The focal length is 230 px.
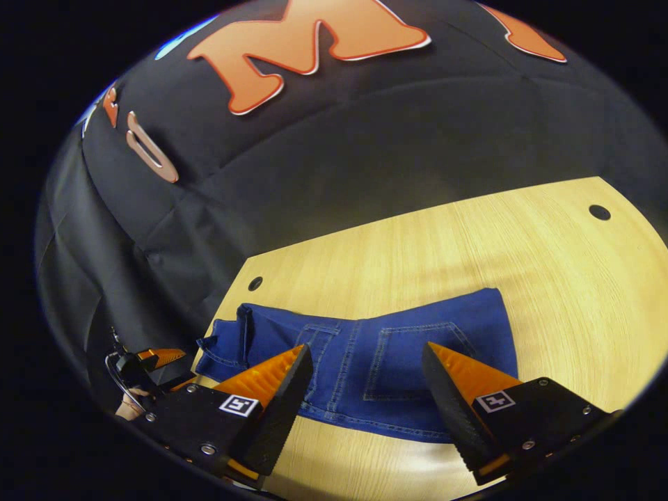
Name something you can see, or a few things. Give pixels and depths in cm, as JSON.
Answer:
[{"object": "back pocket", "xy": [401, 366], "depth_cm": 19.9}, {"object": "pale wood-grain worktop", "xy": [470, 236], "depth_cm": 33.5}, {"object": "wooden table", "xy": [506, 244], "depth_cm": 28.5}, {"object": "jeans", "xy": [369, 355], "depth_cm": 22.8}]

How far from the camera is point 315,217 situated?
1.658 feet

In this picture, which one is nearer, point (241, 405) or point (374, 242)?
point (241, 405)

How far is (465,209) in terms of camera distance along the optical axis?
15.29 inches

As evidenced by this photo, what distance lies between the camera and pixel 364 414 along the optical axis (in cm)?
17.1

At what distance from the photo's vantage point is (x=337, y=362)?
0.784ft

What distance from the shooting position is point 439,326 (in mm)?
215

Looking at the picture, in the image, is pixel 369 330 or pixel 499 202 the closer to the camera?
pixel 369 330

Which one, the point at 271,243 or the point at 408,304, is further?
the point at 271,243

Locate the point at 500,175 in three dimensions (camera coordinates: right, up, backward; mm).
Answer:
(328, 178, -332)

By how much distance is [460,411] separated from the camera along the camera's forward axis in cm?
5.9

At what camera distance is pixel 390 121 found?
12.00 inches

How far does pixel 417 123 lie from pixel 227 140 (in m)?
0.357

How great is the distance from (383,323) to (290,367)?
16.7 cm

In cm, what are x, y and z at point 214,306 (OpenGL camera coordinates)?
(-44.4, -22.6, -71.4)

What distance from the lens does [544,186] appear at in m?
0.310

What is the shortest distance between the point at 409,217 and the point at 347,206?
0.447ft

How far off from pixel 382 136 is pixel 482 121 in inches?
7.33
